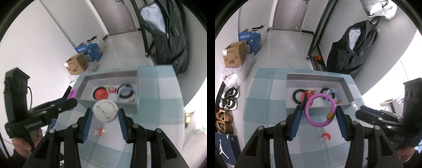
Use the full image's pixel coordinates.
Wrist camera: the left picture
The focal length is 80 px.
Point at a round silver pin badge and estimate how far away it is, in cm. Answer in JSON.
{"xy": [105, 111], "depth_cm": 12.6}
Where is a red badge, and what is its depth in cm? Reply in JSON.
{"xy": [101, 94], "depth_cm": 25.7}
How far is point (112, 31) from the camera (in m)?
1.95
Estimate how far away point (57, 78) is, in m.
0.96
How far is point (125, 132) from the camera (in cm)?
7.1
